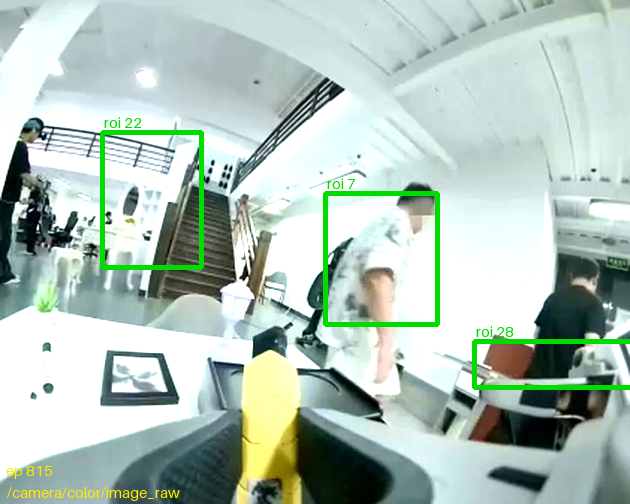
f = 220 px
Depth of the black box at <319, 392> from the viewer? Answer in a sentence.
Its depth is about 31 centimeters.
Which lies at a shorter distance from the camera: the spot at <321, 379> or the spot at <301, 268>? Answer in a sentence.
The nearer one is the spot at <321, 379>.
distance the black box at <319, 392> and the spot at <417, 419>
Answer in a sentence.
It's about 240 centimeters.
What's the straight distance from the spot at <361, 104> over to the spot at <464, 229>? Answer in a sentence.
I get 165 centimeters.
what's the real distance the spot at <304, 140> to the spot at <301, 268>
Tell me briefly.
Roughly 250 centimeters.
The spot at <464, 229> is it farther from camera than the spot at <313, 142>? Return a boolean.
false
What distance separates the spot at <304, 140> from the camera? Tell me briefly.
Estimated at 311 centimeters.
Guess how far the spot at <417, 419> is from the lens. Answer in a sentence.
It's roughly 188 centimeters from the lens.
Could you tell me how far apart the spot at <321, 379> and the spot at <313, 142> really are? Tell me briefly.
About 315 centimeters, straight-line.
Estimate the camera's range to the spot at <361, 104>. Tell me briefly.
Looks like 217 centimeters.
